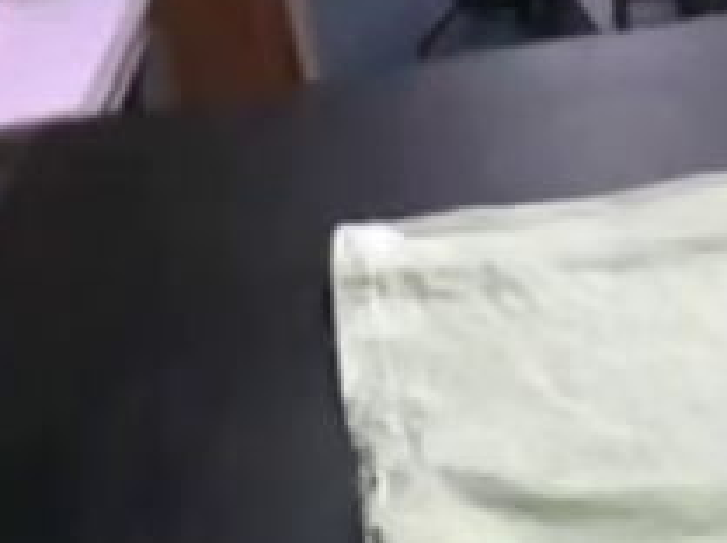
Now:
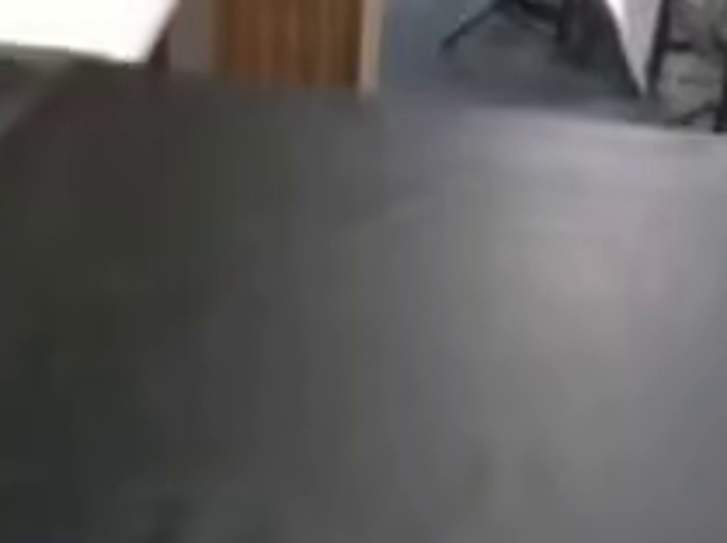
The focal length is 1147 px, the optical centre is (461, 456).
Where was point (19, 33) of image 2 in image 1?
out of view
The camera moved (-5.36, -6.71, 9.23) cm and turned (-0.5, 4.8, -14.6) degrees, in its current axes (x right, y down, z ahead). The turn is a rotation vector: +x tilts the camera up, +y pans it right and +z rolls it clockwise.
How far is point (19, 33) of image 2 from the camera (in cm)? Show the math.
Match in image 1: out of view, so can't triangulate
Estimated depth ≈ 56.9 cm
